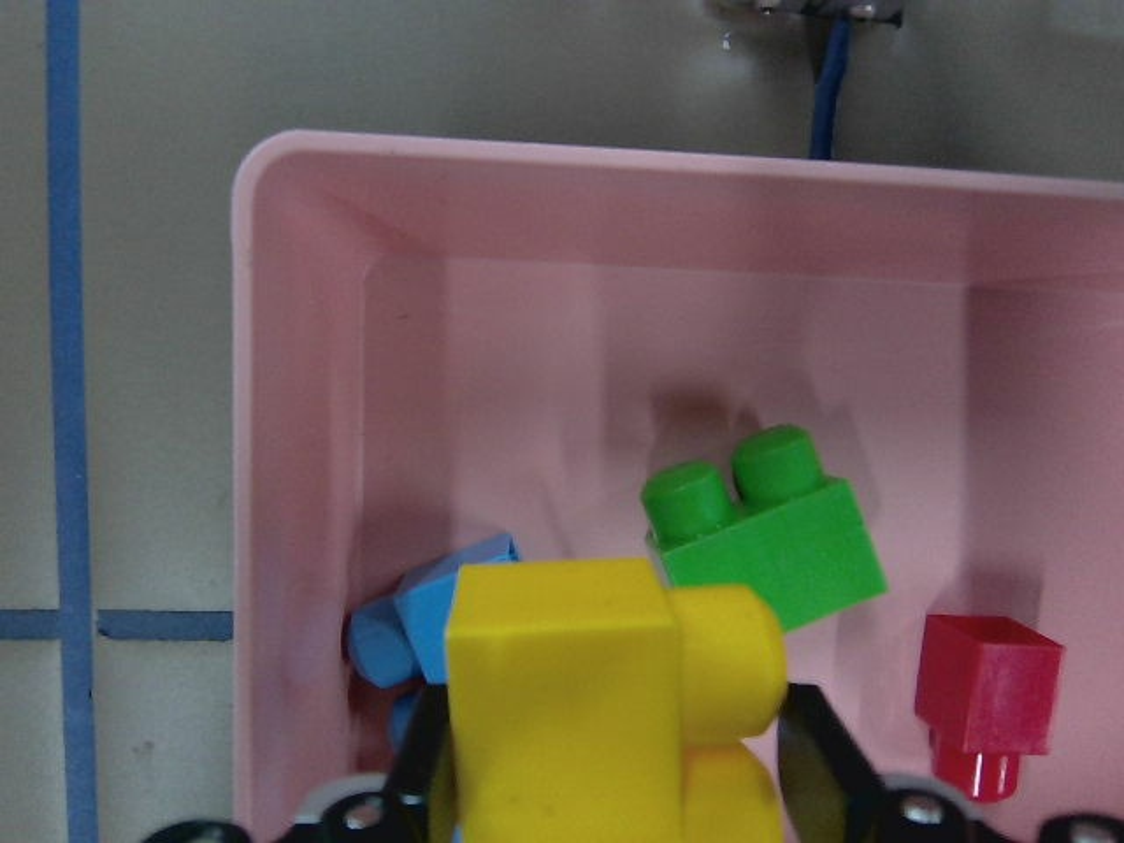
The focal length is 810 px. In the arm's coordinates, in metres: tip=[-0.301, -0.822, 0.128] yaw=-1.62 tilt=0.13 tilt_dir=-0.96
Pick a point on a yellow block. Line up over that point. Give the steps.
Yellow block: pixel (564, 648)
Going straight down, the gripper lands at: (629, 716)
Error right in the picture ≈ -0.014 m
Error up in the picture ≈ 0.019 m
Picture right, in the arm's axes = (cos(yaw), sin(yaw)) = (cos(-1.62), sin(-1.62)) = (-0.049, -0.999)
Picture up, in the arm's axes = (-sin(yaw), cos(yaw)) = (0.999, -0.049)
Move = error right × picture right + error up × picture up = -0.014 × (-0.049, -0.999) + 0.019 × (0.999, -0.049) = (0.020, 0.013) m
Target = tip + move = (-0.301, -0.822) + (0.020, 0.013) = (-0.281, -0.809) m
Distance to move = √(0.020² + 0.013²) = 0.024 m
Lined up already (within 0.02 m)? 0.024 ≥ 0.02, so no
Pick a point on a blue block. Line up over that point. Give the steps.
Blue block: pixel (380, 650)
Going straight down, the gripper lands at: (629, 716)
Error right in the picture ≈ -0.061 m
Error up in the picture ≈ -0.013 m (measured in the arm's xy plane; from this camera angle, the point appears above the landing spot)
Picture right, in the arm's axes = (cos(yaw), sin(yaw)) = (cos(-1.62), sin(-1.62)) = (-0.049, -0.999)
Picture up, in the arm's axes = (-sin(yaw), cos(yaw)) = (0.999, -0.049)
Move = error right × picture right + error up × picture up = -0.061 × (-0.049, -0.999) + (-0.013) × (0.999, -0.049) = (-0.010, 0.062) m
Target = tip + move = (-0.301, -0.822) + (-0.010, 0.062) = (-0.311, -0.760) m
Distance to move = √((-0.010)² + 0.062²) = 0.063 m
Lined up already (within 0.02 m)? 0.063 ≥ 0.02, so no
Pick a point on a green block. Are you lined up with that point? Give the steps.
Green block: pixel (794, 540)
Going straight down, the gripper lands at: (629, 716)
Error right in the picture ≈ 0.066 m
Error up in the picture ≈ 0.018 m
Picture right, in the arm's axes = (cos(yaw), sin(yaw)) = (cos(-1.62), sin(-1.62)) = (-0.049, -0.999)
Picture up, in the arm's axes = (-sin(yaw), cos(yaw)) = (0.999, -0.049)
Move = error right × picture right + error up × picture up = 0.066 × (-0.049, -0.999) + 0.018 × (0.999, -0.049) = (0.015, -0.067) m
Target = tip + move = (-0.301, -0.822) + (0.015, -0.067) = (-0.286, -0.889) m
Distance to move = √(0.015² + (-0.067)²) = 0.069 m
Lined up (within 0.02 m)? 0.069 ≥ 0.02, so no
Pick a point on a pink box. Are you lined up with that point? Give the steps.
Pink box: pixel (489, 332)
Going straight down, the gripper lands at: (629, 716)
Error right in the picture ≈ -0.026 m
Error up in the picture ≈ 0.086 m
Picture right, in the arm's axes = (cos(yaw), sin(yaw)) = (cos(-1.62), sin(-1.62)) = (-0.049, -0.999)
Picture up, in the arm's axes = (-sin(yaw), cos(yaw)) = (0.999, -0.049)
Move = error right × picture right + error up × picture up = -0.026 × (-0.049, -0.999) + 0.086 × (0.999, -0.049) = (0.087, 0.022) m
Target = tip + move = (-0.301, -0.822) + (0.087, 0.022) = (-0.214, -0.800) m
Distance to move = √(0.087² + 0.022²) = 0.090 m
Lined up (within 0.02 m)? 0.090 ≥ 0.02, so no
